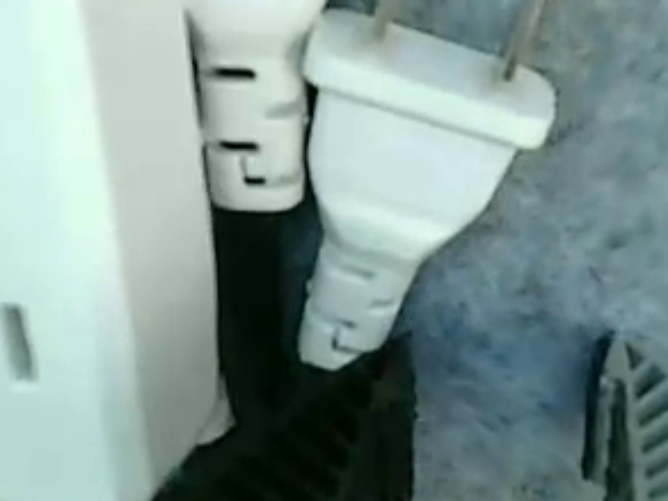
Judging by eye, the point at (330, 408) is 0.116 m from the camera.
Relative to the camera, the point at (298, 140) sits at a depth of 0.112 m.
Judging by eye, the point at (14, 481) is 0.101 m from the camera.
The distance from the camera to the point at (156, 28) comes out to 0.096 m.
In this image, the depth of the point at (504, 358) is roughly 0.131 m.
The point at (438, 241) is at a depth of 0.112 m.
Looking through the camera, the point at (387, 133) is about 0.108 m away.
